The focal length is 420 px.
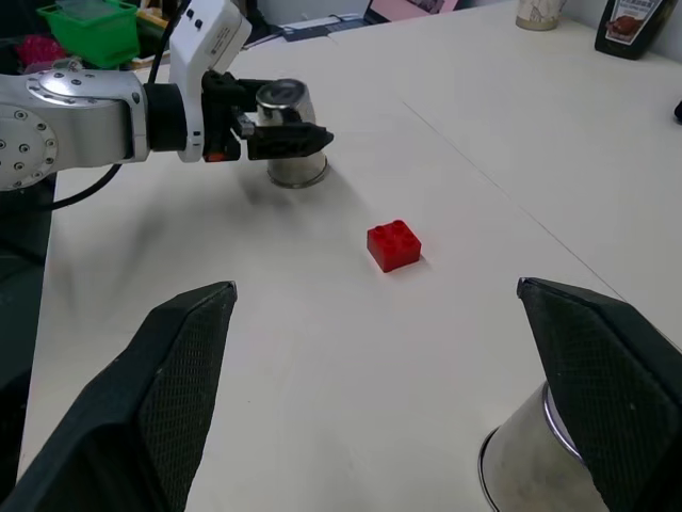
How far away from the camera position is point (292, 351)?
26.9cm

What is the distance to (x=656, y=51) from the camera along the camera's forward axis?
0.59 m

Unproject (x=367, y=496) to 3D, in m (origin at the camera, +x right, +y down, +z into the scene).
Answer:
(0.016, 0.122, 0.210)

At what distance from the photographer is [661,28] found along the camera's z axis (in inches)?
22.08

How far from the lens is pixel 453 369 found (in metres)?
0.26

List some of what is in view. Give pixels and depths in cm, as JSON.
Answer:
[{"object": "cup", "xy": [296, 171], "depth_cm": 38.9}]

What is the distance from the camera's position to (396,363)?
262 millimetres

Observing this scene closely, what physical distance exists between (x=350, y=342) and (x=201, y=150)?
18.9 centimetres

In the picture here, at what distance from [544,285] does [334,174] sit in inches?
12.78

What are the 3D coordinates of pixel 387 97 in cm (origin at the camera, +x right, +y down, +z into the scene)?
(6.4, -19.3, 51.2)

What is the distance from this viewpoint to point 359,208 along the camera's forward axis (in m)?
0.37

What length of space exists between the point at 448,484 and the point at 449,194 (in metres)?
0.24

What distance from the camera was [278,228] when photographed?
35.1 centimetres

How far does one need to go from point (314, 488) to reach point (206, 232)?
8.48 inches

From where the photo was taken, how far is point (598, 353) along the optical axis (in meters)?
0.07

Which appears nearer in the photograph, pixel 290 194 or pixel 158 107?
pixel 158 107

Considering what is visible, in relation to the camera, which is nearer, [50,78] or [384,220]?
[50,78]

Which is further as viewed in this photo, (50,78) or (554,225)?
(554,225)
